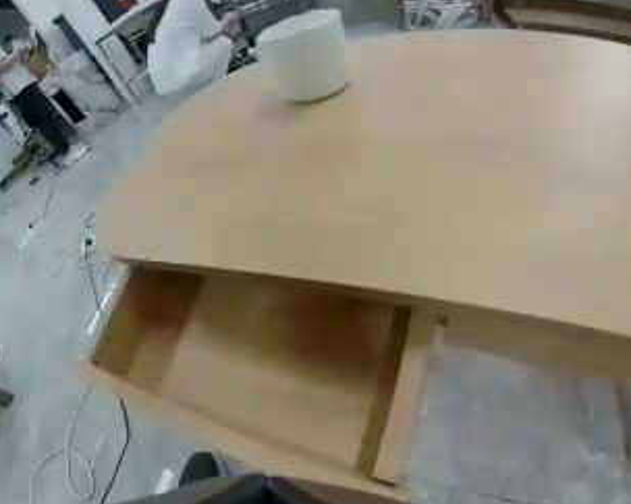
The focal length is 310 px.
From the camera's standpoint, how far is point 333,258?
239 millimetres

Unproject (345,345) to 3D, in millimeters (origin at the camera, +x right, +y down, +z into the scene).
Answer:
(32, 93, 310)

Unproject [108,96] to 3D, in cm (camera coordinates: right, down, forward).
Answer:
(-248.7, -208.5, 335.2)

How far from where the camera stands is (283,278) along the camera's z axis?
9.55 inches

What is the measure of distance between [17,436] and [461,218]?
1522 mm

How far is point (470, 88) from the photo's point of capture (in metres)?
0.357

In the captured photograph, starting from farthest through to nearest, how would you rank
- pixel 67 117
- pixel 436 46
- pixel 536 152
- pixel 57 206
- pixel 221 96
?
pixel 67 117 > pixel 57 206 > pixel 221 96 > pixel 436 46 > pixel 536 152

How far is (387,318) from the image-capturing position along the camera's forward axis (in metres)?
0.315

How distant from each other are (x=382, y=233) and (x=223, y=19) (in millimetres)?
2455

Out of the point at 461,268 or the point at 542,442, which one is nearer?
the point at 461,268

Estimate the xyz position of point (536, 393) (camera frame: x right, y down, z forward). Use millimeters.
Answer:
(461, 263, 547)

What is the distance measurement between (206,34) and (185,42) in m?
0.159

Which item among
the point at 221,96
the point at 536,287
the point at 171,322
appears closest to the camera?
the point at 536,287

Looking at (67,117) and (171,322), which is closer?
(171,322)

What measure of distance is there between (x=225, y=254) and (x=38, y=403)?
1.249 metres

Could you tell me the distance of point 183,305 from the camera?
395 millimetres

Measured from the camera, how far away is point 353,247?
0.241m

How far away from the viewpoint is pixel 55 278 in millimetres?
1331

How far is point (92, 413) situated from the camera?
0.751 m

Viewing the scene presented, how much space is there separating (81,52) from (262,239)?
15.017ft

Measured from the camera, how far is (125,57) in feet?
10.436

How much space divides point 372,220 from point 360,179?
5.5 centimetres

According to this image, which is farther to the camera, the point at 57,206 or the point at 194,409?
the point at 57,206
